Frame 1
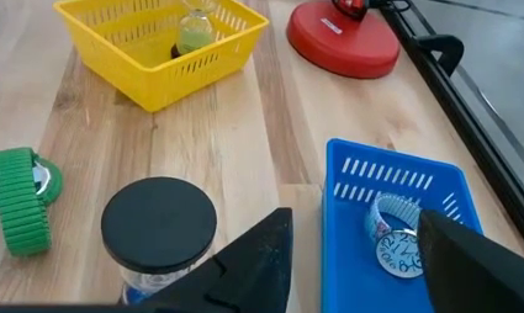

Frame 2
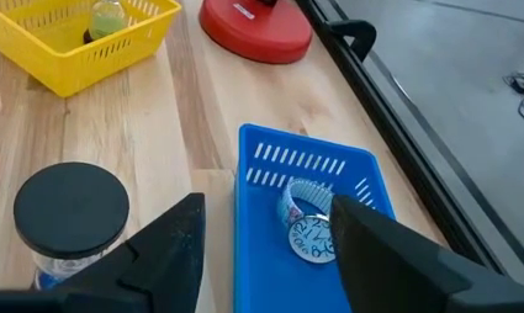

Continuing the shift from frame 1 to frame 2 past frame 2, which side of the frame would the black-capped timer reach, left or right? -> left
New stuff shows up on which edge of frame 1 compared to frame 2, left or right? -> left
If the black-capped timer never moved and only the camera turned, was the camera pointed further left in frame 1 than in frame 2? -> yes
